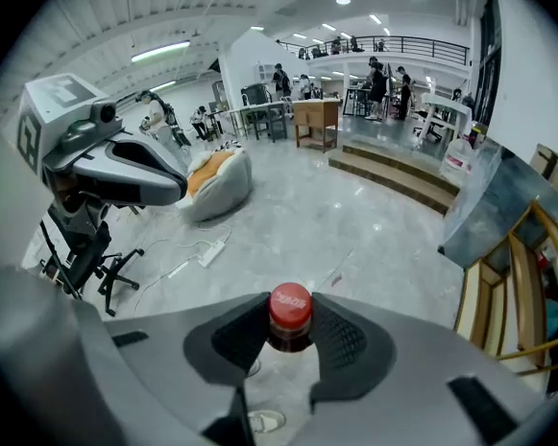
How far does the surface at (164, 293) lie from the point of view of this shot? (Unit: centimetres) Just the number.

86.6

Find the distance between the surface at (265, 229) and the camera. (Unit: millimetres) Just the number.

1146

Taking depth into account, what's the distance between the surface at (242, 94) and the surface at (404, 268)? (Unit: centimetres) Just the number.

498.9

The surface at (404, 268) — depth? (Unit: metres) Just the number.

0.710

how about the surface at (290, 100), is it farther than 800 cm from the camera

No.

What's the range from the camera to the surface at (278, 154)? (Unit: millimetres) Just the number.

2287

